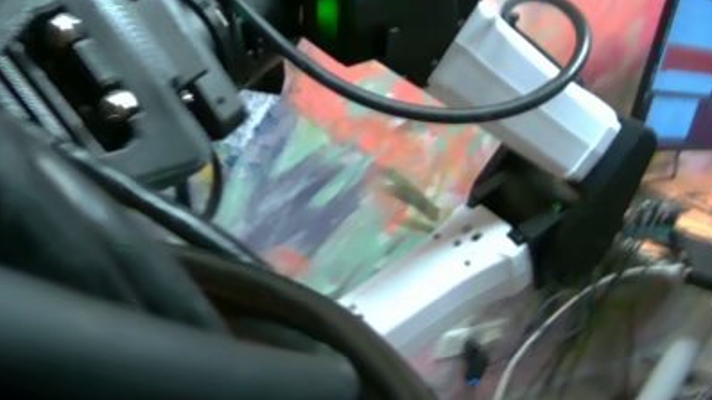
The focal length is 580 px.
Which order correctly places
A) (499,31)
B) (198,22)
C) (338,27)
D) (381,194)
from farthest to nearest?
(381,194), (499,31), (338,27), (198,22)

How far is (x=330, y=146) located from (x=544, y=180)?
68.1 centimetres

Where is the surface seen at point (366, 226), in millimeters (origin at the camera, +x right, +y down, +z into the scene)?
(20, 55, 1245)

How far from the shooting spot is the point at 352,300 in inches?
16.92

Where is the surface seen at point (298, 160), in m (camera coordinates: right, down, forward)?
(-0.107, -0.073, 1.064)

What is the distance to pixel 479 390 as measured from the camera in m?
1.72

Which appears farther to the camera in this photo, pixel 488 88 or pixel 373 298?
pixel 373 298

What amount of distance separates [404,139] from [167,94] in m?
1.05

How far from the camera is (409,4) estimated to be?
252 mm

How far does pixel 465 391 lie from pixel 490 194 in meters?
1.37

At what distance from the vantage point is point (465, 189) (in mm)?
1361

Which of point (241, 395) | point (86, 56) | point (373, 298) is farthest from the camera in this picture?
point (373, 298)

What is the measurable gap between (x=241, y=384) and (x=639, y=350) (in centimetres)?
252.3

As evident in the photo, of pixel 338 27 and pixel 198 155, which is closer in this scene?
pixel 198 155

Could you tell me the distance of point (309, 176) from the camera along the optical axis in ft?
3.59

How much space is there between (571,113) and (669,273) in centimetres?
94.9

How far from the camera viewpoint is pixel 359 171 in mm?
1156

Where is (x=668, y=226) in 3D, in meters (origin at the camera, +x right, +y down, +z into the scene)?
(0.692, 0.058, 1.355)

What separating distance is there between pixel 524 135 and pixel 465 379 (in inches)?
55.54

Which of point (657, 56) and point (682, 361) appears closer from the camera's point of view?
point (657, 56)

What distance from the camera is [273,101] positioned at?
97.3 cm

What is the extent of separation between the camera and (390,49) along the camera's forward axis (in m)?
0.26

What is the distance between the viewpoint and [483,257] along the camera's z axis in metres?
0.42
